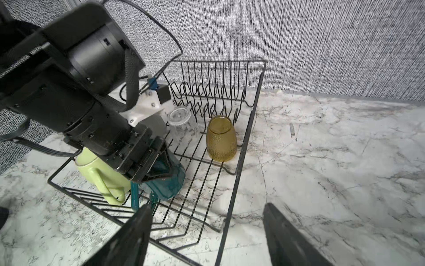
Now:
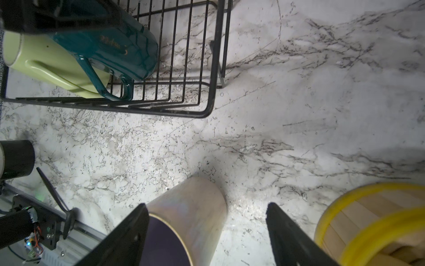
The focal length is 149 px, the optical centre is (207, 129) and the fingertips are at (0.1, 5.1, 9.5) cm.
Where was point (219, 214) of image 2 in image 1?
out of view
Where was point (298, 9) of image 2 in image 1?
[277, 193]
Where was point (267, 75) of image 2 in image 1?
[255, 235]
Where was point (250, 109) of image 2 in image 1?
[239, 263]
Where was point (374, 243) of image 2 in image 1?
out of view
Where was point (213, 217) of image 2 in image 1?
out of view
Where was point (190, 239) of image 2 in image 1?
out of view
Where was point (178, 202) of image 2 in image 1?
out of view
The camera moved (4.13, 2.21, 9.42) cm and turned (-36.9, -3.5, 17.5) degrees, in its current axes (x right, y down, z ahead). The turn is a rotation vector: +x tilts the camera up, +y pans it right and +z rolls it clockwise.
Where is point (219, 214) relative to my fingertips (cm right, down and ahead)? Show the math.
In image 1: out of view, so can't triangulate
Depth by eye ≈ 19.2 cm
Right of the camera ≈ 1.6 cm
Down from the camera ≈ 10.3 cm
From the fingertips = (right, down, depth) - fingertips = (1.6, 10.3, 19.2) - (0.1, 5.1, 9.5) = (1.5, 5.2, 9.7) cm
If I closed now, would that point be between the fingertips? no
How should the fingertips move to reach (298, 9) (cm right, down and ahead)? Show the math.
In image 1: (277, 193)
Lens distortion: small, but non-square pixels can throw off triangulation
Depth by eye ≈ 19.9 cm
Right of the camera ≈ 12.3 cm
Down from the camera ≈ -15.0 cm
From the fingertips = (right, down, depth) - fingertips = (12.3, -15.0, 19.9) - (0.1, 5.1, 9.5) = (12.2, -20.1, 10.4) cm
If I closed now, would that point be between the fingertips? no
